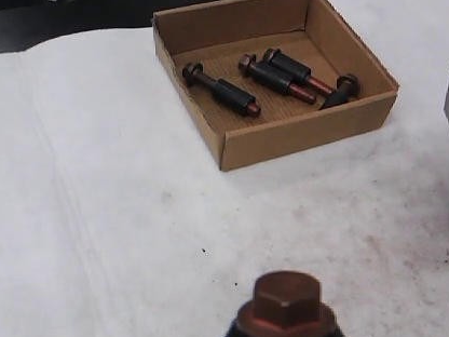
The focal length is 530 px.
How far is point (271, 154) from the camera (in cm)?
41.3
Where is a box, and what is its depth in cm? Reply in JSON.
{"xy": [305, 130], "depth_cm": 40.8}
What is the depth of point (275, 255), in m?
0.36
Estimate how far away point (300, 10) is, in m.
0.51
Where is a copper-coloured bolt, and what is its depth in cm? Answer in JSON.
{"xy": [285, 309], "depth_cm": 10.2}
